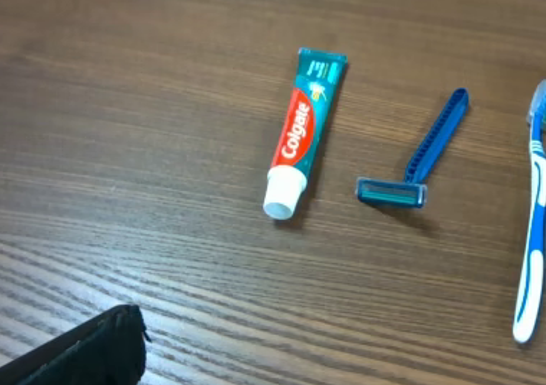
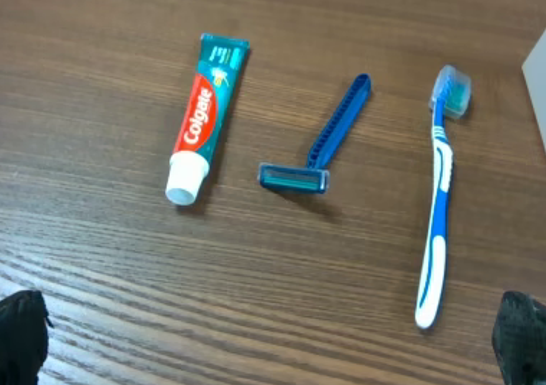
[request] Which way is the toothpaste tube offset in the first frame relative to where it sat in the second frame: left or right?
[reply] right
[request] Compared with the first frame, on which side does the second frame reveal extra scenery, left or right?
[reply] right
